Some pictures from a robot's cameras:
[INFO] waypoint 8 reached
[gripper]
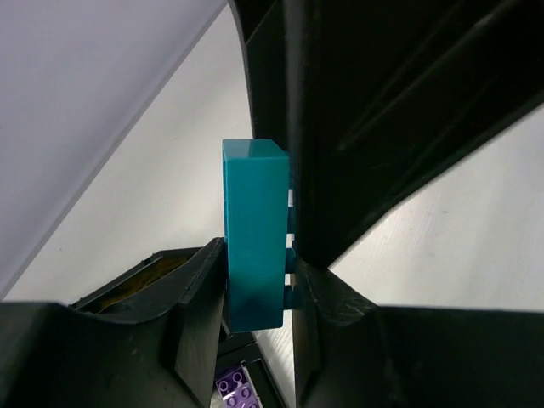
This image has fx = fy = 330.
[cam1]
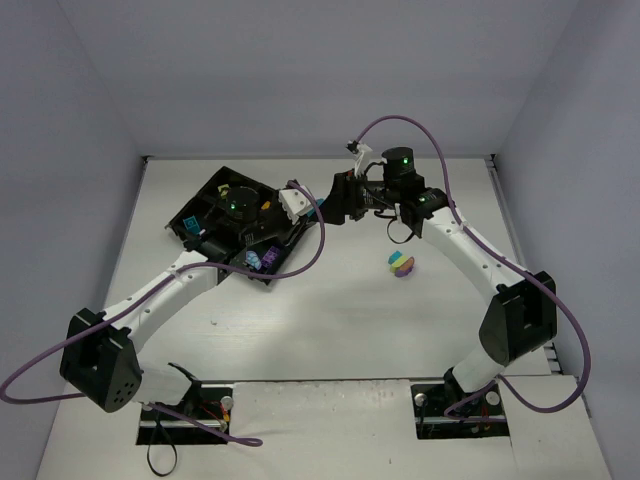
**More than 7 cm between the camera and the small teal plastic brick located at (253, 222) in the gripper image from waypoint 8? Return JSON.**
{"estimate": true}

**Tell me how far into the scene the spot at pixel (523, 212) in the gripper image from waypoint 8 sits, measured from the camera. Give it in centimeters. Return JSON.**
{"estimate_cm": 34.5}

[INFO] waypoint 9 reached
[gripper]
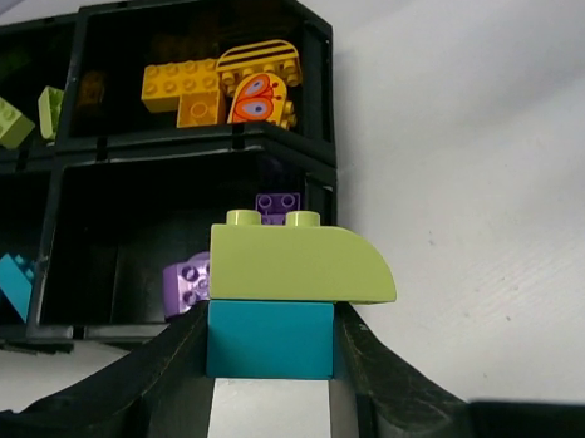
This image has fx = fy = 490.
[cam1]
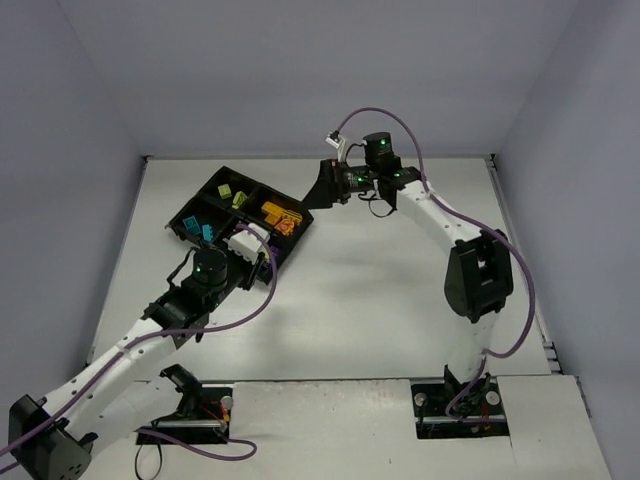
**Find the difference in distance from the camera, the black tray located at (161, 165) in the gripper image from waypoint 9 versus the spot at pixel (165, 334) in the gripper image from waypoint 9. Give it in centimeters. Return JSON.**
{"estimate_cm": 19.8}

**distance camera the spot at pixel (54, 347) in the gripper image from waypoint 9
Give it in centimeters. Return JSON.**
{"estimate_cm": 32.7}

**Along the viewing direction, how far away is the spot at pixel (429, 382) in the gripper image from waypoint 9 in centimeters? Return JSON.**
{"estimate_cm": 8.5}

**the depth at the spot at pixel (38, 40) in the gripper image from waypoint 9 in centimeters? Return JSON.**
{"estimate_cm": 38.3}

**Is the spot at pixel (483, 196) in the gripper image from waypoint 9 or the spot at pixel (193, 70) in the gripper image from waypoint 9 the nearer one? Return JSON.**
{"estimate": "spot at pixel (483, 196) in the gripper image from waypoint 9"}

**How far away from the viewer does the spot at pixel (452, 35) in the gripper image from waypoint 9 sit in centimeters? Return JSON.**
{"estimate_cm": 39.1}

